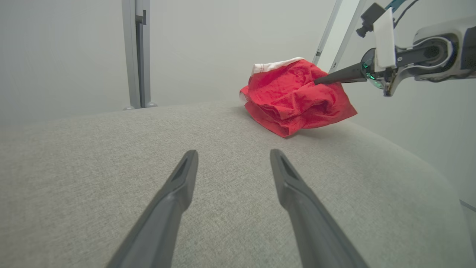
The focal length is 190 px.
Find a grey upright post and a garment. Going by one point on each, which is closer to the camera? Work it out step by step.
Grey upright post: at (132, 52), depth ≈ 49.3 cm
Garment: at (293, 98), depth ≈ 30.5 cm
Compare the depths: 30.5 < 49.3
Answer: garment
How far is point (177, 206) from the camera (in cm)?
7.3
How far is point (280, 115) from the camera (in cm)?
29.8
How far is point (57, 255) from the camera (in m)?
0.102
